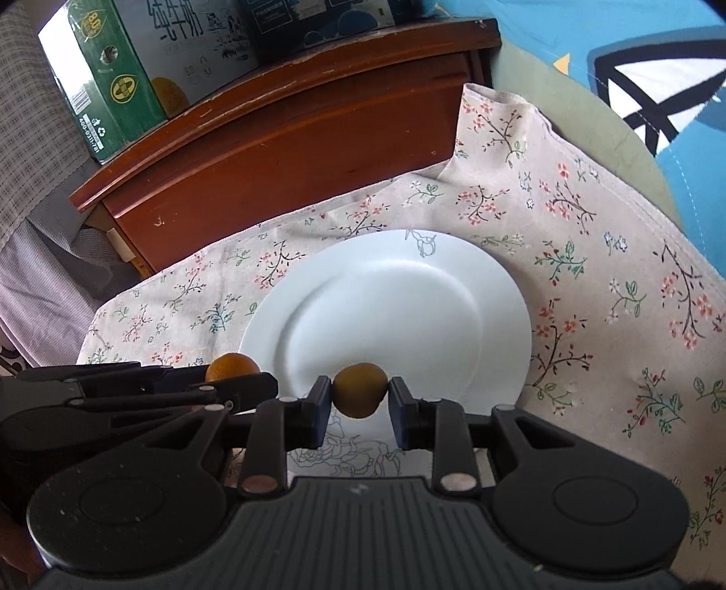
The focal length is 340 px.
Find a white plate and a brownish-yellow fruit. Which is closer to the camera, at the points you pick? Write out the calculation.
White plate: pixel (424, 306), depth ~ 23.5 cm
Brownish-yellow fruit: pixel (359, 385), depth ~ 13.7 cm
Compare the depths: 13.7 < 23.5
Answer: brownish-yellow fruit
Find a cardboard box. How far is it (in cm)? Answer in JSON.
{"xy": [122, 111], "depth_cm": 23.0}
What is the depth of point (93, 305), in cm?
48.0
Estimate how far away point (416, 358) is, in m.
0.211
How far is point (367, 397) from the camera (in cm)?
13.7
